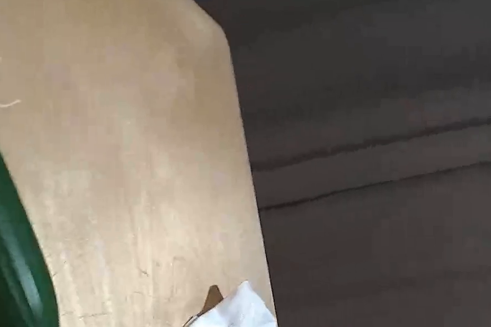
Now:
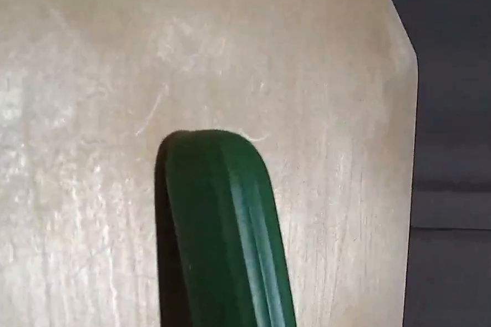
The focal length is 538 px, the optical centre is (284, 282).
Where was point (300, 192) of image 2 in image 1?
[76, 152]
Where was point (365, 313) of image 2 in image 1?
[207, 264]
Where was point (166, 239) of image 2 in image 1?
out of view
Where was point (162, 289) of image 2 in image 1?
out of view
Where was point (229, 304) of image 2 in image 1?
out of view
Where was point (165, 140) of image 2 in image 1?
out of view
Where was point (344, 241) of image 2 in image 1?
[155, 196]
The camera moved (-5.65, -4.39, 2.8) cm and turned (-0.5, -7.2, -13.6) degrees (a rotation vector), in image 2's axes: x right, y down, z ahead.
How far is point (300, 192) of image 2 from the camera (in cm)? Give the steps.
Match in image 1: (76, 152)
Lens distortion: small
Without the rotation = (76, 152) rotated by (0.5, 7.2, 13.6) degrees = (185, 116)
Parallax in x = 185 - 300 = -115 px
Pixels from centre = 185 - 284 = -99 px
Depth = (focal length * move right - pixels from centre * move ahead) / parallax = (538 * (-5.65) - (-99) * 2.8) / (-115) = (-3039.7 - (-277.2)) / (-115) = -2762.5 / (-115) = 24.0 cm
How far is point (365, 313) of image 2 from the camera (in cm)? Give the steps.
Match in image 1: (207, 264)
Lens distortion: small
Without the rotation = (207, 264) rotated by (0.5, 7.2, 13.6) degrees = (281, 250)
Parallax in x = 281 - 365 = -84 px
Pixels from centre = 281 - 284 = -3 px
Depth = (focal length * move right - pixels from centre * move ahead) / parallax = (538 * (-5.65) - (-3) * 2.8) / (-84) = (-3039.7 - (-8.4)) / (-84) = -3031.3 / (-84) = 36.1 cm
